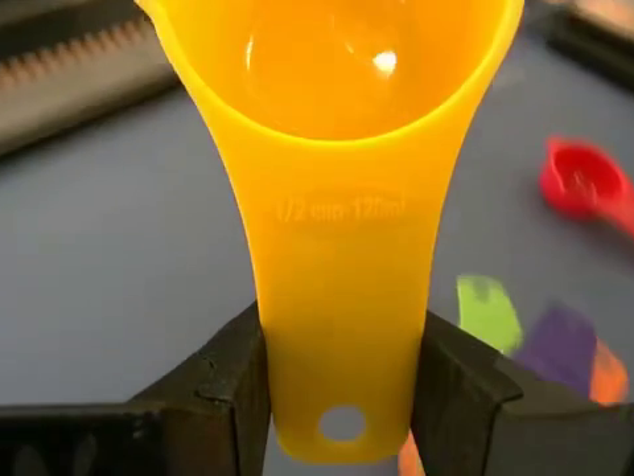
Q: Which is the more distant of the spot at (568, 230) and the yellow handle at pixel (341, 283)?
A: The spot at (568, 230).
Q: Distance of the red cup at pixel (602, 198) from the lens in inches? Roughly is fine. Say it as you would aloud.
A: Fourteen inches.
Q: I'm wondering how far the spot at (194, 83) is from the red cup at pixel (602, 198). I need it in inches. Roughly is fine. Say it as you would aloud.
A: Sixteen inches.
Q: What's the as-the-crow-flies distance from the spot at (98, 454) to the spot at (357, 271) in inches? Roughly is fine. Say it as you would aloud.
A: Two inches.
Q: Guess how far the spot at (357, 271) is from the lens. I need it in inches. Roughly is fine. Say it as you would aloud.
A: Three inches.
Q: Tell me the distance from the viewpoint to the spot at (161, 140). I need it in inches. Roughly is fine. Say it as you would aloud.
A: Fifteen inches.
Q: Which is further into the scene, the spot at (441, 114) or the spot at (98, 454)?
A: The spot at (441, 114).
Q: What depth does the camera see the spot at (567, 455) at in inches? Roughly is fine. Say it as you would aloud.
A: Two inches.
